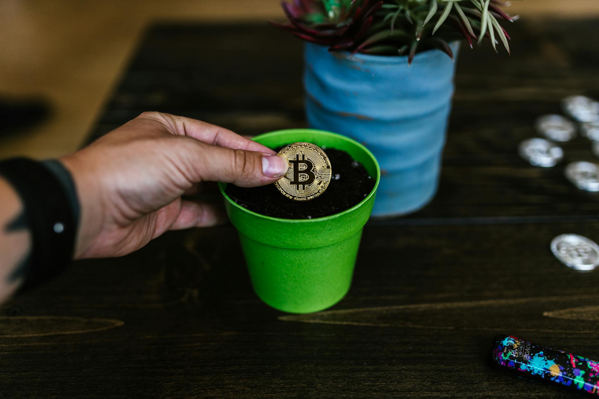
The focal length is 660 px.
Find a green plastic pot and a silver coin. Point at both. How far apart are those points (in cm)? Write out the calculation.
Green plastic pot: pixel (303, 243), depth ≈ 41.4 cm
Silver coin: pixel (540, 152), depth ≈ 60.0 cm
Gap in the image plane ≈ 22.7 cm
Depth gap = 60.0 - 41.4 = 18.6 cm
Total distance = √(gap in the image plane² + depth gap²) = √(22.7² + 18.6²) = 29.3 cm
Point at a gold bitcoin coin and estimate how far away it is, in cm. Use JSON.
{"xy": [304, 171], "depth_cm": 43.9}
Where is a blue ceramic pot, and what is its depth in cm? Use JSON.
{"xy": [386, 116], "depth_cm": 49.4}
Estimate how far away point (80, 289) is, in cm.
48.3
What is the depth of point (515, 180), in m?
0.575
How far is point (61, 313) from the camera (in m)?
0.465
